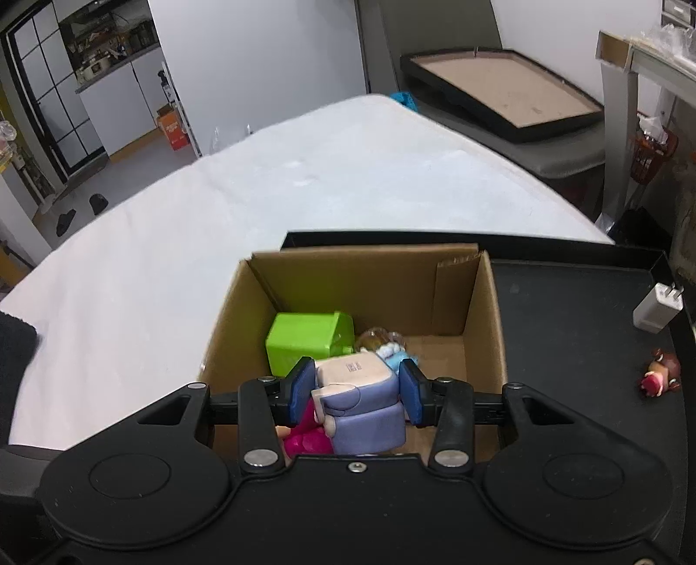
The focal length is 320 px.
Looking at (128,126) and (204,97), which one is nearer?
(204,97)

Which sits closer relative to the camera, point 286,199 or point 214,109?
point 286,199

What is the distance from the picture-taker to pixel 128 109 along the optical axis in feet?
5.667

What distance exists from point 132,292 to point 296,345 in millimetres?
291

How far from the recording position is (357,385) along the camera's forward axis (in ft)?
0.394

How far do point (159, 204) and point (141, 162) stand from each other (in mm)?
1885

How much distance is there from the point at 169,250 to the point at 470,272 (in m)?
0.379

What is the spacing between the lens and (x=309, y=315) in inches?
8.48

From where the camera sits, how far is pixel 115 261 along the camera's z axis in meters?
0.394

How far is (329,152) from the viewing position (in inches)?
18.49

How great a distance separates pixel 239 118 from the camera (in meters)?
1.288

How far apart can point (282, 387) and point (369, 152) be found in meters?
0.425

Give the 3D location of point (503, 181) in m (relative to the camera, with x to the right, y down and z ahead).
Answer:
(0.187, -0.136, 0.372)

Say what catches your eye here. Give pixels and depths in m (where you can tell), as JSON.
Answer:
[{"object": "framed board", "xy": [504, 93], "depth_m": 0.557}, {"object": "white charger", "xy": [657, 306]}, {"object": "black tray", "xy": [565, 313], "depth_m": 0.250}, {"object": "green block", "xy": [304, 339], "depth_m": 0.204}, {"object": "cardboard box", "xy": [383, 269], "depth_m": 0.197}, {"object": "small blue toy", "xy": [400, 358]}]

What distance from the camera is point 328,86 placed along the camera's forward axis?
4.554 ft

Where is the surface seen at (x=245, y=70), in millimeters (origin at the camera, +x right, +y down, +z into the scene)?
(-496, -957, 1144)

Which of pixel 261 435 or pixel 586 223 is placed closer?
pixel 261 435

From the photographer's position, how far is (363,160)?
1.448 ft
